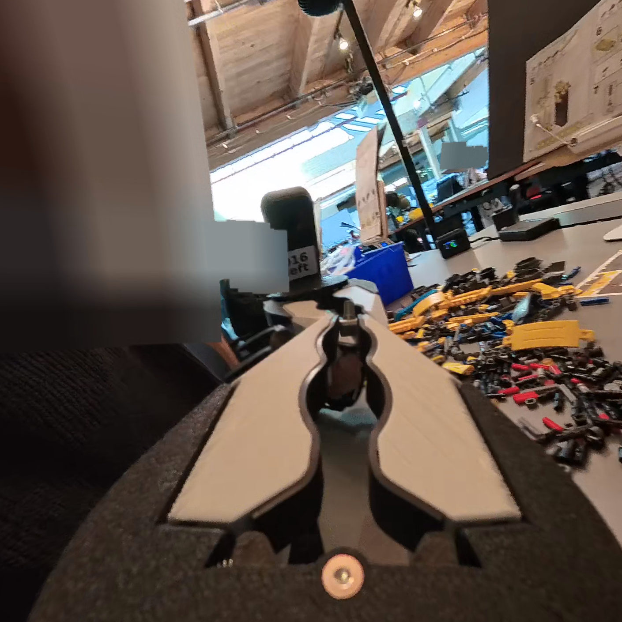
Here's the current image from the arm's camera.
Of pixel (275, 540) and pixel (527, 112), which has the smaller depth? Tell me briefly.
Closer: pixel (275, 540)

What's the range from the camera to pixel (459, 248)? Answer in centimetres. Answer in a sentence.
The depth is 88.5 cm.

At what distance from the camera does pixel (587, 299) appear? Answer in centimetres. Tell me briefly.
Somewhere near 32.5 cm.

